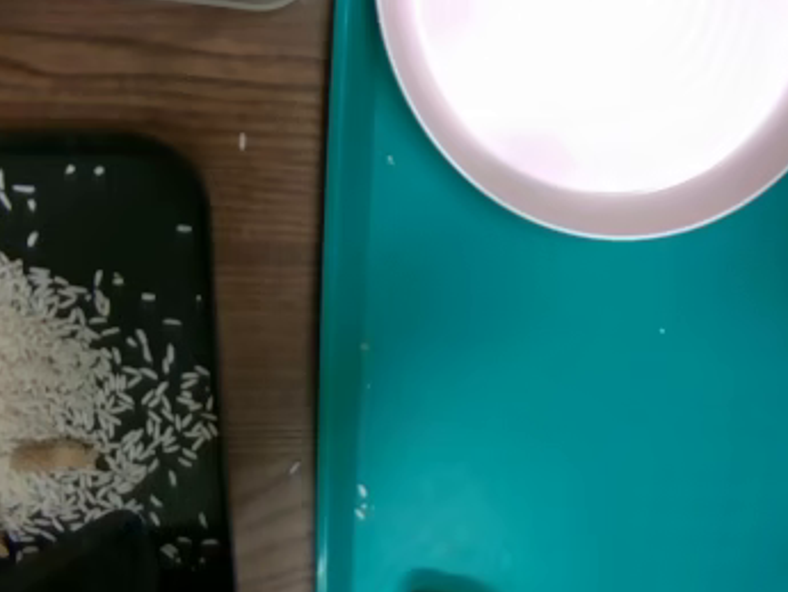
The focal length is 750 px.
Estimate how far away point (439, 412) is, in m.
0.305
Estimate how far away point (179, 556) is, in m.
0.298
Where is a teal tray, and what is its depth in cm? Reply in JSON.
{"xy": [617, 410], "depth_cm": 32.0}
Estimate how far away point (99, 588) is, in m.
0.082
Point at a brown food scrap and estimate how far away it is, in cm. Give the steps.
Location: (55, 456)
Edge pixels: (11, 459), (95, 451)
Size in pixels = √((95 − 11)² + (459 − 451)²) = 84 px
Actual size ≈ 2.9 cm
Depth = focal length × actual size / size in pixels = 750 × 2.9 / 84 = 25.9 cm
